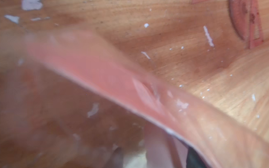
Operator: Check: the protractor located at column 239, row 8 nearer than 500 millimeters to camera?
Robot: yes
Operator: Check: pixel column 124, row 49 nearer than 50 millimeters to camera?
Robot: no
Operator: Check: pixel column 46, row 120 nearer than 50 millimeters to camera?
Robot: no
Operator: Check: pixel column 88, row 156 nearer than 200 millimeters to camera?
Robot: yes
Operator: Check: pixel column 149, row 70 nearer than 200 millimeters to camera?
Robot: yes
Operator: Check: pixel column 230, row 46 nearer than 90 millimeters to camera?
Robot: no
